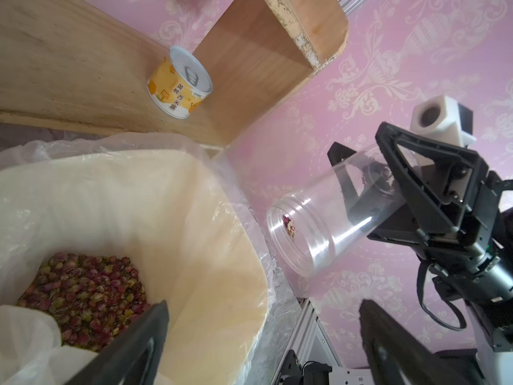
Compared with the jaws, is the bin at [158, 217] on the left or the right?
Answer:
left
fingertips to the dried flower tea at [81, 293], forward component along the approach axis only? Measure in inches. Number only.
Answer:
5.5
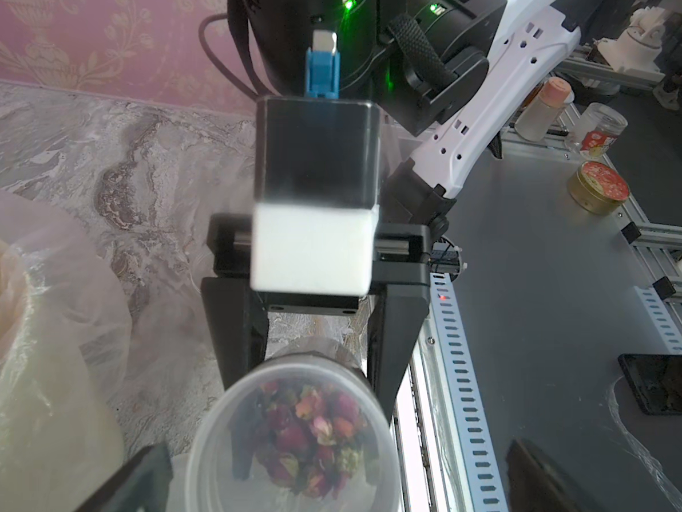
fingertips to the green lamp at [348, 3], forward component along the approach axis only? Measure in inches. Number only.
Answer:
4.4
